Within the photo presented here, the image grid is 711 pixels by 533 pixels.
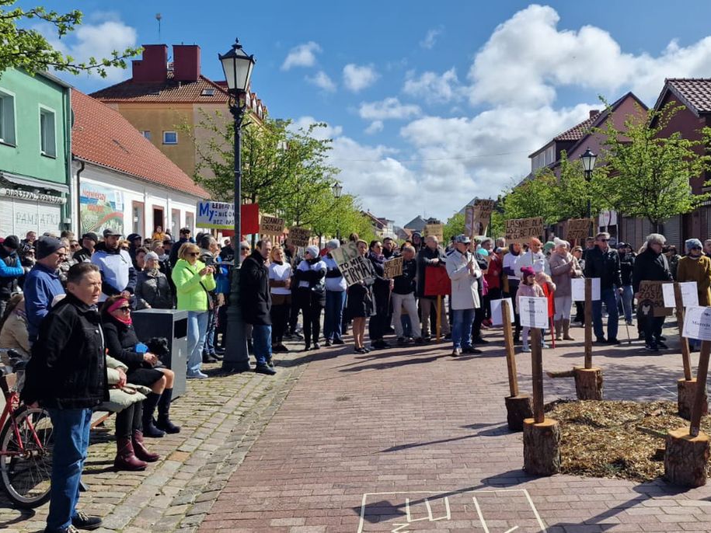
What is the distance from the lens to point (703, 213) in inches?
1241

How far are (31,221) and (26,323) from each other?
16125 millimetres

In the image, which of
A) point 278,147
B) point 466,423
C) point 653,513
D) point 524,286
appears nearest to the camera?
point 653,513

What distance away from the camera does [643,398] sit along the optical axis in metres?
8.23

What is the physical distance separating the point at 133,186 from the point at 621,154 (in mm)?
18068

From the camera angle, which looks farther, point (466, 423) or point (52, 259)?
point (466, 423)

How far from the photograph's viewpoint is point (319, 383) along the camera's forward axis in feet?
32.1

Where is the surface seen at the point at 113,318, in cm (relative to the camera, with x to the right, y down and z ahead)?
(-186, 40, 556)

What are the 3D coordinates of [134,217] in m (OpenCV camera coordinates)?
(-8.95, -1.97, 29.38)

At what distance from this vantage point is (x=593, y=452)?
236 inches

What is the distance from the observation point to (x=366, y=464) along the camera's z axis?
19.4 ft

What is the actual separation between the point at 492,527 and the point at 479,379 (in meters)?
5.16

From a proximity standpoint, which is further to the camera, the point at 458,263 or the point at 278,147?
the point at 278,147

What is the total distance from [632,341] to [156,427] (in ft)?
31.1

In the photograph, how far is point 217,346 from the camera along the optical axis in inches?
510

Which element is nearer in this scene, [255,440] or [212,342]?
[255,440]

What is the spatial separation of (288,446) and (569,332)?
969 cm

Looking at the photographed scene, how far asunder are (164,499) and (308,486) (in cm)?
106

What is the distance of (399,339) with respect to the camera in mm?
13669

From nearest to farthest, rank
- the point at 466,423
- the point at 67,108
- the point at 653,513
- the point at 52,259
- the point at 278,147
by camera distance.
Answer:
the point at 653,513 < the point at 52,259 < the point at 466,423 < the point at 67,108 < the point at 278,147

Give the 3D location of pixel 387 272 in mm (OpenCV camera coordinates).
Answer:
(559, 104, 13063)

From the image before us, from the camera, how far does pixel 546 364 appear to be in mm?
10662

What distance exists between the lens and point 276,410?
322 inches
